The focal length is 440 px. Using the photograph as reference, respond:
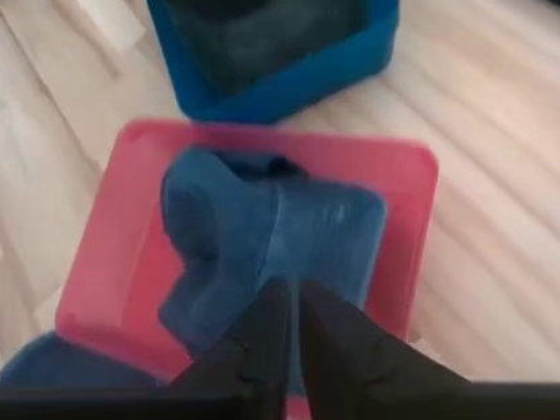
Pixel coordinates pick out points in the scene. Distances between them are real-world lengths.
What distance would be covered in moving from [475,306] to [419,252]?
0.052 m

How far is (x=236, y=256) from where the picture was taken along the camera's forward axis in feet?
0.921

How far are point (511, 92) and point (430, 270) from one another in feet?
0.498

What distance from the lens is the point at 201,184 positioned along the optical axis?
309 millimetres

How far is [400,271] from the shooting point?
327mm

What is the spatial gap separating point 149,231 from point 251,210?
154 millimetres

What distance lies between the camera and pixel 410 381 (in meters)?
0.060

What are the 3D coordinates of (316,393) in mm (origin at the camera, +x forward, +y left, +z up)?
(83, -7, -35)

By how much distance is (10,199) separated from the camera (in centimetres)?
46.9

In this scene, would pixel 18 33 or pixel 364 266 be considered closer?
pixel 364 266

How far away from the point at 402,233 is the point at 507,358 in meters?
0.108

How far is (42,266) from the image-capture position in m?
0.427

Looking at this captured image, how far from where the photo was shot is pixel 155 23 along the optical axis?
1.276ft

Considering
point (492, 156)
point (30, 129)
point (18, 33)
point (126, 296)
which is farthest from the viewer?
point (18, 33)

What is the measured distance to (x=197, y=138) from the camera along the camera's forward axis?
0.370 metres

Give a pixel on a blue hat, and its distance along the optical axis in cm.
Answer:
(270,239), 27.7 cm

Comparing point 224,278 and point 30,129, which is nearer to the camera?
point 224,278

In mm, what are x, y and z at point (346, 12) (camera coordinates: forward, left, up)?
(366, -54, 161)
